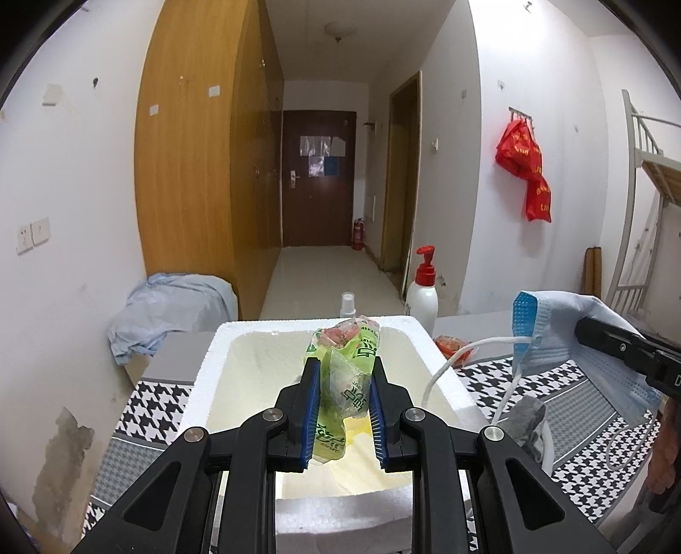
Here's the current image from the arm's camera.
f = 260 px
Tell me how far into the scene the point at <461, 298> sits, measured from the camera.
Roughly 1.451 m from the viewpoint.
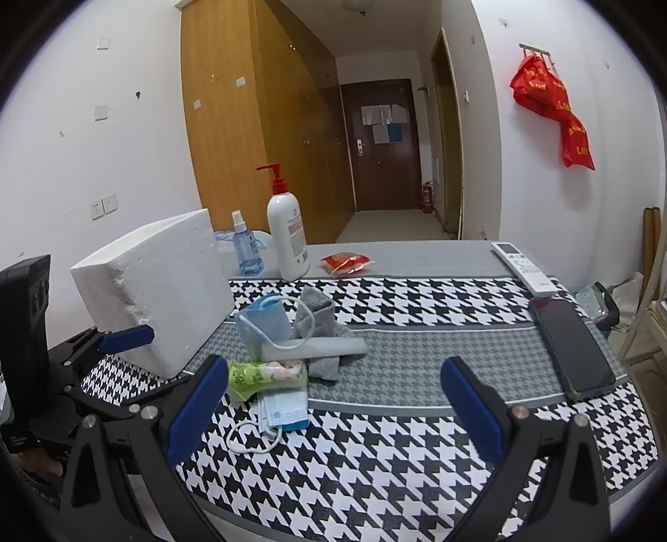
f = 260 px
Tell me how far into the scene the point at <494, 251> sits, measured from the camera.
Roughly 0.435 m from the viewpoint.
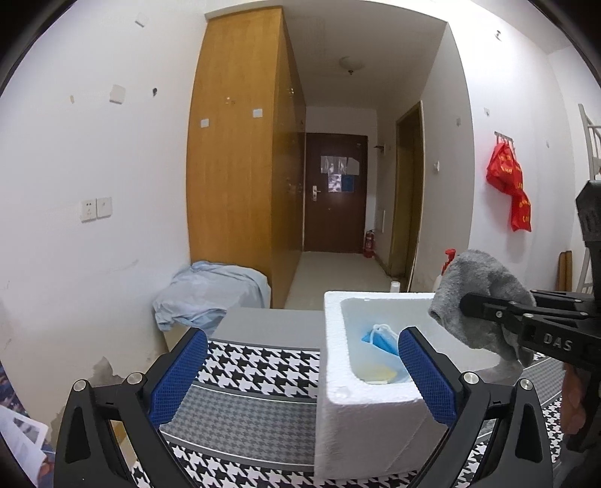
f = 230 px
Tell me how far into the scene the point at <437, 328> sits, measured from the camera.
Roughly 0.263 m from the viewpoint.
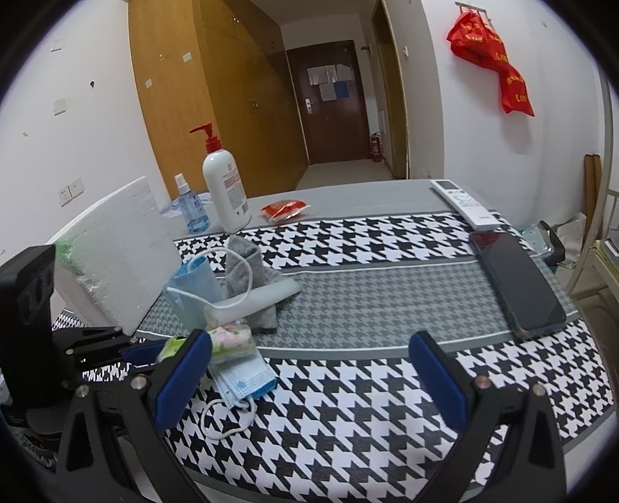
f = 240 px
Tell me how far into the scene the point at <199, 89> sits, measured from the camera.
Roughly 1.044 m from the viewpoint.
